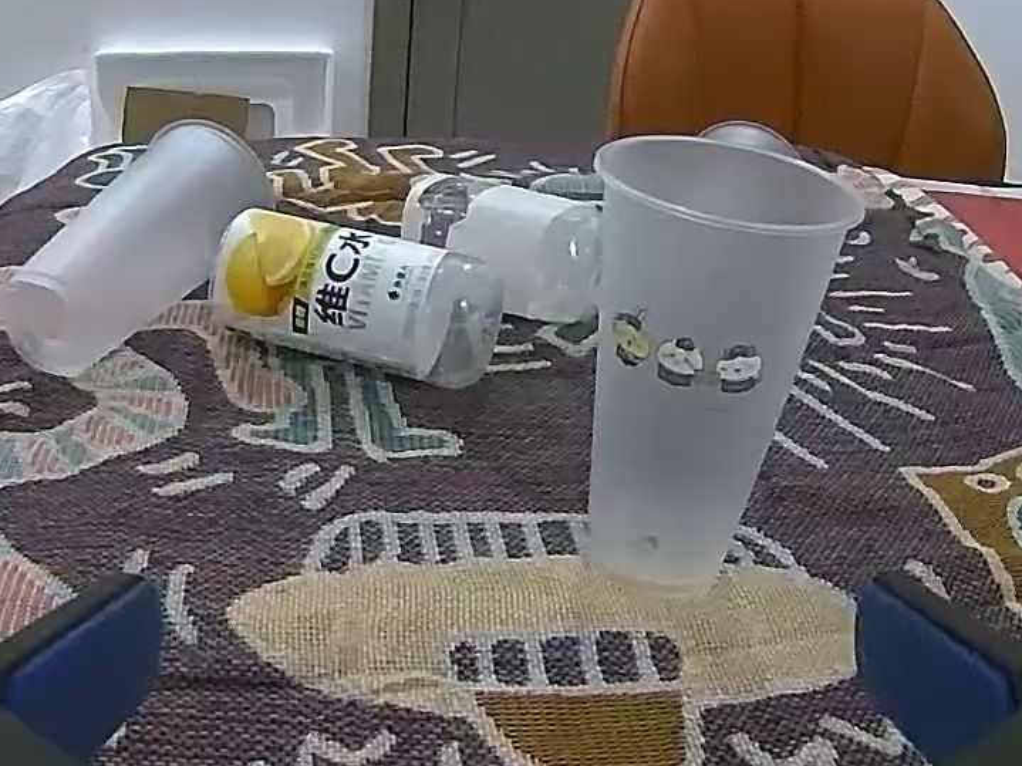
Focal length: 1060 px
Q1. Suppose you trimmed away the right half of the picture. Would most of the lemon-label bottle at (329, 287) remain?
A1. yes

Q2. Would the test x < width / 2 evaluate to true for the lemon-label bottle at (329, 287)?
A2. yes

